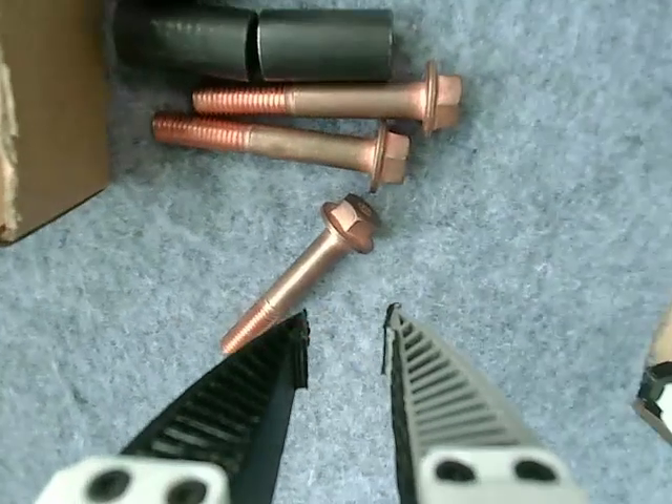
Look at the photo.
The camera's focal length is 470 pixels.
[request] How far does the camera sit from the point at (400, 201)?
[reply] About 150 mm.
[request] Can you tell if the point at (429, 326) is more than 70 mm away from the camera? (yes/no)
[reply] yes
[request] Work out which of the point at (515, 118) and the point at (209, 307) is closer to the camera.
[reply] The point at (515, 118) is in front.
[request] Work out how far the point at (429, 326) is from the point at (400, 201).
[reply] roughly 48 mm
